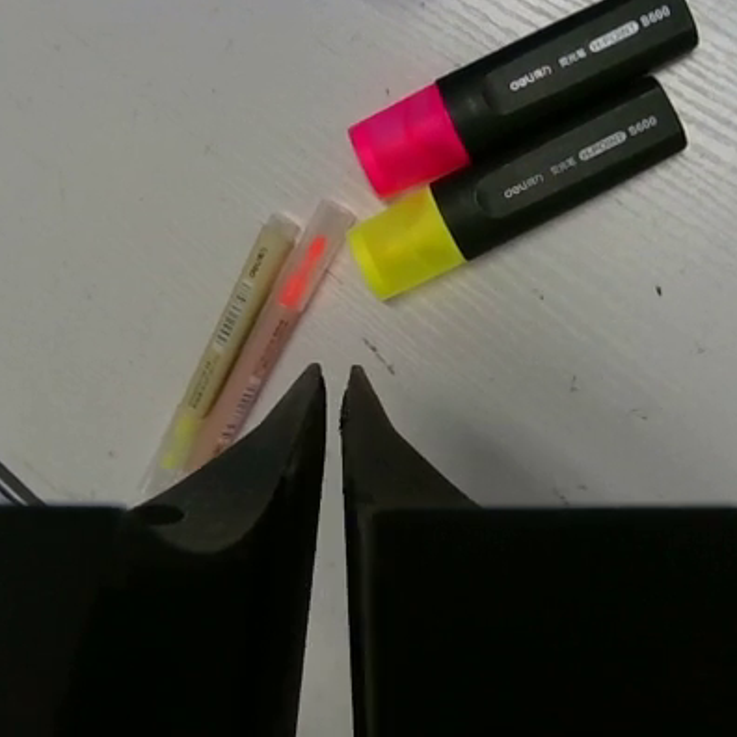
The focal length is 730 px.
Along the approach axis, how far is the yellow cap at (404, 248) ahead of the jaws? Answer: 7.5 centimetres
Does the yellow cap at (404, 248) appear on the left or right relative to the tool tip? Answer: Right
